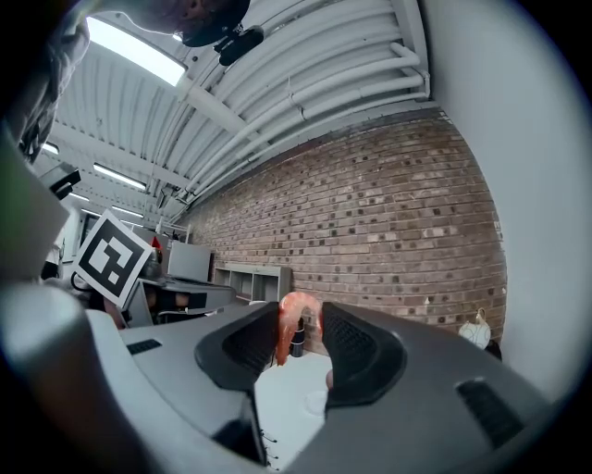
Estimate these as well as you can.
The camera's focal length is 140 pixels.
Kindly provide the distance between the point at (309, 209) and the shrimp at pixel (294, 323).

97.0 cm

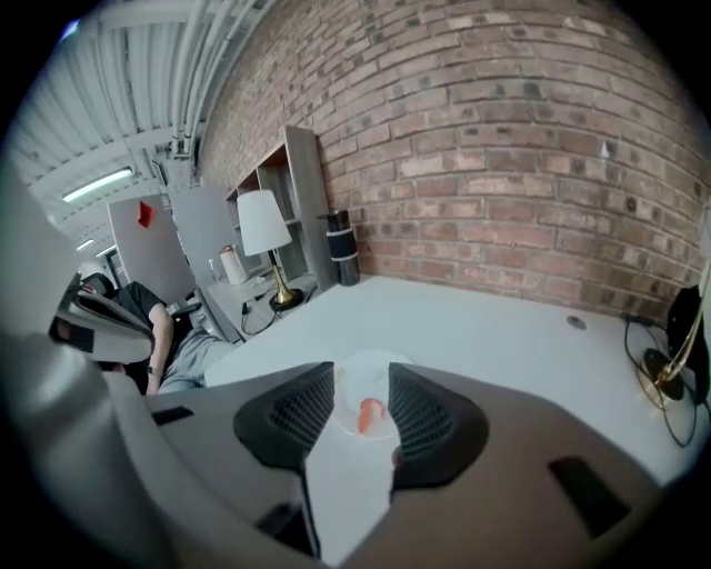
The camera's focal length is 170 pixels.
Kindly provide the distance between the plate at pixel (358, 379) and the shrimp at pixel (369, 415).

6.5 cm

